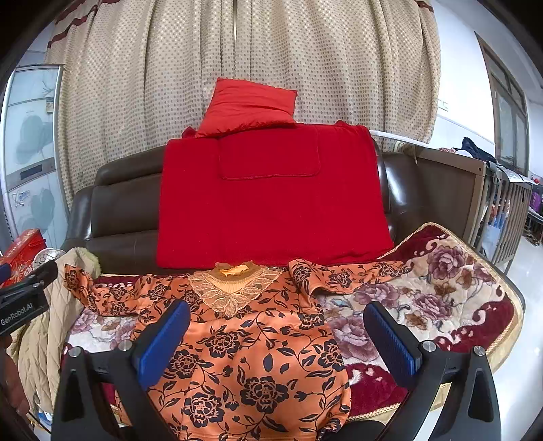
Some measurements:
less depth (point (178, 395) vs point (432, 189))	point (178, 395)
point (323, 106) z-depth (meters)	0.928
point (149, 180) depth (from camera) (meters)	0.701
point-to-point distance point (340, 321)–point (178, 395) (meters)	0.310
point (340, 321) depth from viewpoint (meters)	0.365
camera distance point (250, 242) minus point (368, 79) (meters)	-0.127
